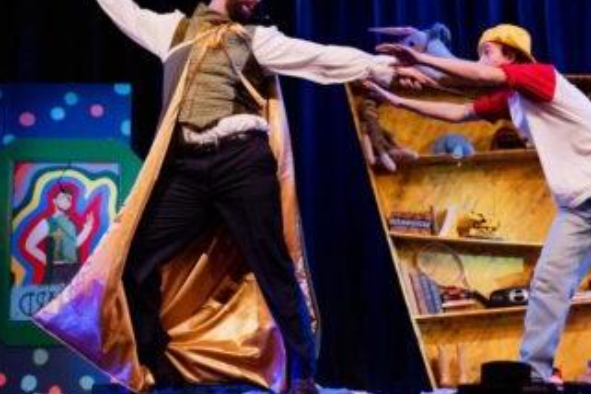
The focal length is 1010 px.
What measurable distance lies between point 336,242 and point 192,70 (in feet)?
5.02

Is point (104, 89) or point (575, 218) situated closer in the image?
point (575, 218)

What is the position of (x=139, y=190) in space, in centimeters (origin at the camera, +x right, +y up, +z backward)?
(-54, 2, -351)

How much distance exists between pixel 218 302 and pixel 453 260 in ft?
4.13

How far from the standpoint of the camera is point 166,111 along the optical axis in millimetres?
3607

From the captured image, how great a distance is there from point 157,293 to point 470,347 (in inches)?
62.3

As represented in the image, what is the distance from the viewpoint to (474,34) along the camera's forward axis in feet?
16.1

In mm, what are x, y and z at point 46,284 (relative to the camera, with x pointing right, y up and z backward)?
(-1124, -394, -4629)

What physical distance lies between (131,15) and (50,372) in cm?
171

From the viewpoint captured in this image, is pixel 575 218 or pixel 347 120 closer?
pixel 575 218

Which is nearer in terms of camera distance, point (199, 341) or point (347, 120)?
point (199, 341)

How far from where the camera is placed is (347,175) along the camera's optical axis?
490 centimetres

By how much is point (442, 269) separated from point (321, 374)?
76cm

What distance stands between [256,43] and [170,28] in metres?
0.36

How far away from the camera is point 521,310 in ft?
14.3

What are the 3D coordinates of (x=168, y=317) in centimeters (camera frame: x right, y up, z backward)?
(-47, -45, -380)

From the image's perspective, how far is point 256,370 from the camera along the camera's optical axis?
3794mm

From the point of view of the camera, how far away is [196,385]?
373cm

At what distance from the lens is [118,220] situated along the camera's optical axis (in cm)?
351

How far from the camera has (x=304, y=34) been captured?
5077 millimetres

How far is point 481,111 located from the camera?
12.4 ft
